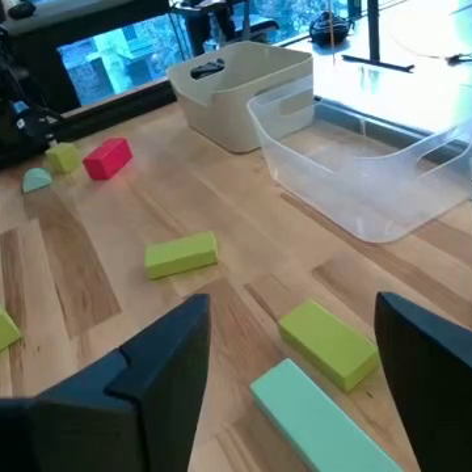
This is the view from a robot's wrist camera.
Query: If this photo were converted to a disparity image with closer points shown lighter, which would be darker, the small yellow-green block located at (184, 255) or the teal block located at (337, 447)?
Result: the small yellow-green block
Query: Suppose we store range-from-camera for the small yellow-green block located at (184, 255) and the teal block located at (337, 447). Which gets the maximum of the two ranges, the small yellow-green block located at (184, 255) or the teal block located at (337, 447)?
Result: the small yellow-green block
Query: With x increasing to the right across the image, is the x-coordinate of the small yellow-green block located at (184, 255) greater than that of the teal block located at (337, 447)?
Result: no
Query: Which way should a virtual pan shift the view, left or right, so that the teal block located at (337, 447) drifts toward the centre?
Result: right
